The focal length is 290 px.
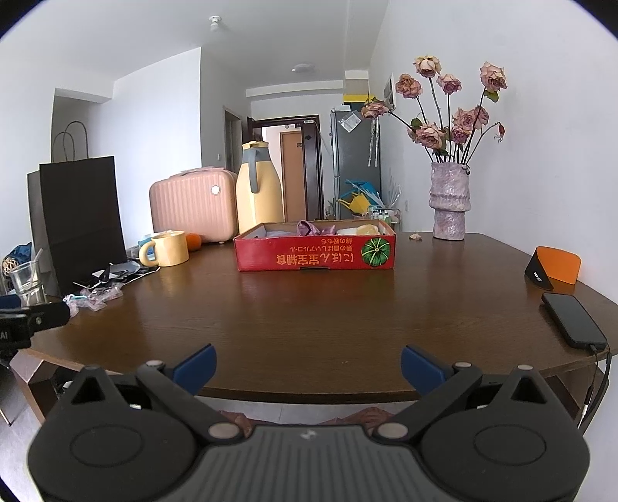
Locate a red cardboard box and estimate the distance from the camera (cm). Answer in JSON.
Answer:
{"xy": [317, 257], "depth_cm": 56.7}

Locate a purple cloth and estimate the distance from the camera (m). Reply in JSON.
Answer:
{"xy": [303, 228], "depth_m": 0.707}

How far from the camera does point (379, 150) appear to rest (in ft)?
10.06

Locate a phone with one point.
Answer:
(574,321)

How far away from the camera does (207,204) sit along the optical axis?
2.768 ft

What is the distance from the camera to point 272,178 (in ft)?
2.62

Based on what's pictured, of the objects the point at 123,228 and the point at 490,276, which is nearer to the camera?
the point at 490,276

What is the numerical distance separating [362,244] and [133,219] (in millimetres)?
3430

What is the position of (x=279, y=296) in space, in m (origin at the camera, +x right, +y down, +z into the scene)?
(-0.050, 0.029, 0.463)

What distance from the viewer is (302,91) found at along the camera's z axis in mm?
4116

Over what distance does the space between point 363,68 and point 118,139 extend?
3354 mm

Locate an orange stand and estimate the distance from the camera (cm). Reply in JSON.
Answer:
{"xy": [556, 267], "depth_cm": 43.8}

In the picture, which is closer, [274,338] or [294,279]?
[274,338]

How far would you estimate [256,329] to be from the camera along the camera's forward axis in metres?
0.36

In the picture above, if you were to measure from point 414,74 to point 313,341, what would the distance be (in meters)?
1.92

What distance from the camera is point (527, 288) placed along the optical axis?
423 millimetres

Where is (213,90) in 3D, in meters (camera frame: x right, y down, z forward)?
(-1.192, -2.329, 2.852)

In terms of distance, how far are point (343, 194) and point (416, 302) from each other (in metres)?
3.05

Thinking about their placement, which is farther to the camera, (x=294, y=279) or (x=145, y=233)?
(x=145, y=233)

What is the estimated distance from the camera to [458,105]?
0.97 meters

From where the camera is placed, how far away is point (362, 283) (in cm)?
49.6
